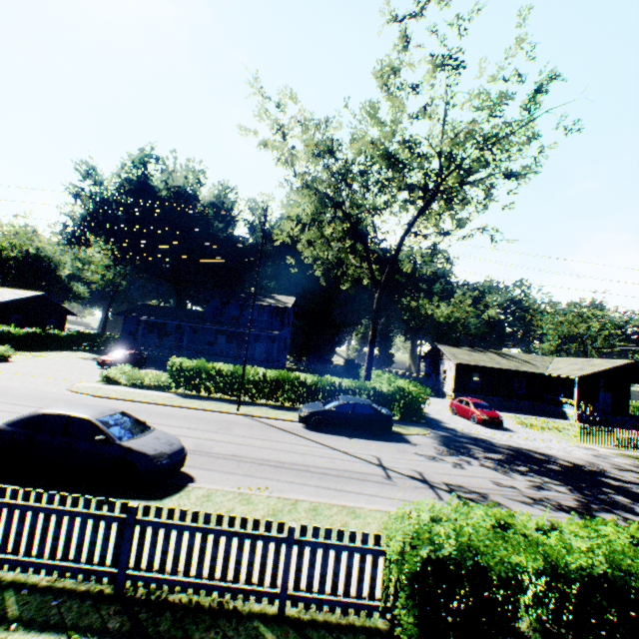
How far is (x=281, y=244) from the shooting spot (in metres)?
63.9

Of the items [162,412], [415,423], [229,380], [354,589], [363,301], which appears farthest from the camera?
[363,301]

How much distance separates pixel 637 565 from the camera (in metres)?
4.48

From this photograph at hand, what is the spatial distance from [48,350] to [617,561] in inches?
1875

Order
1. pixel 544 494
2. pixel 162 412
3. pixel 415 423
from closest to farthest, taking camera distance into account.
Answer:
pixel 544 494
pixel 162 412
pixel 415 423

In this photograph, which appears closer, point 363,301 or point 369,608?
point 369,608

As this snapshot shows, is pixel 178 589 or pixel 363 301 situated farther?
pixel 363 301

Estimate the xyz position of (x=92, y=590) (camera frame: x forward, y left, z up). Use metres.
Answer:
(4.87, 3.46, -4.13)

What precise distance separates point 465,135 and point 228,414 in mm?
19956

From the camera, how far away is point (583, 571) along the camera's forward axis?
4.28m

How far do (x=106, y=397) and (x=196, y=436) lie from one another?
26.5 feet

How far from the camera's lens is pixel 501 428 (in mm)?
22922

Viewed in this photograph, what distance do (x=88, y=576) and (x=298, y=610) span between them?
10.8ft

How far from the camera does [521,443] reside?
18.5m

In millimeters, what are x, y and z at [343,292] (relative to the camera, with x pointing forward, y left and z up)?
(67250, -5149, 5779)

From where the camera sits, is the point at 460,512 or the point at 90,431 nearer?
the point at 460,512

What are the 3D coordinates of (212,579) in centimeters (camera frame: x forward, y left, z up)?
(497, 167, -404)

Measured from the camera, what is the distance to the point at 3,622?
420cm

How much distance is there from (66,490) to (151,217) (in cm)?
5034

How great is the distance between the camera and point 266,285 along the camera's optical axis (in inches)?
3051

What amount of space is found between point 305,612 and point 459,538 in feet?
8.78

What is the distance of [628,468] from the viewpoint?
16031 mm

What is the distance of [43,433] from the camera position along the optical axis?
804cm
